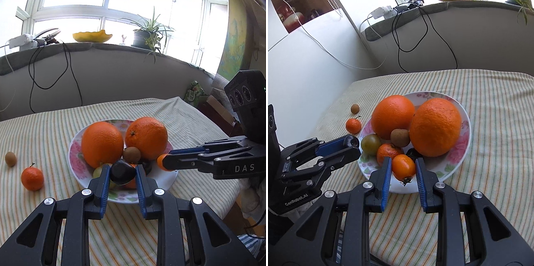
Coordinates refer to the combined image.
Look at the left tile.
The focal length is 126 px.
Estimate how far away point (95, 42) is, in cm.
41.4
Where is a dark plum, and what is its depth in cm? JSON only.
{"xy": [122, 172], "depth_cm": 10.6}
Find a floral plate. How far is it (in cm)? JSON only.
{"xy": [76, 161], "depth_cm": 16.7}
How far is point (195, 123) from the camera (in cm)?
36.2
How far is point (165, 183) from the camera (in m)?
0.158
